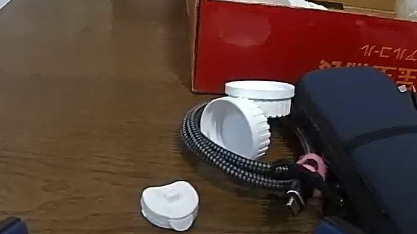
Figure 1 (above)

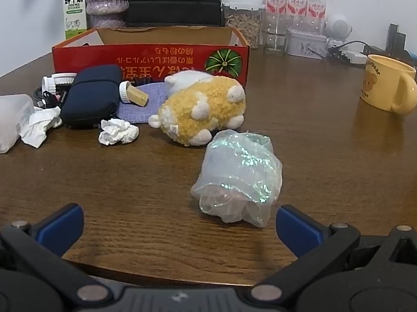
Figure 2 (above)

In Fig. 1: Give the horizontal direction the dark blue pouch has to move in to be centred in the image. left
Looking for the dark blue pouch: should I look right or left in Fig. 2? left
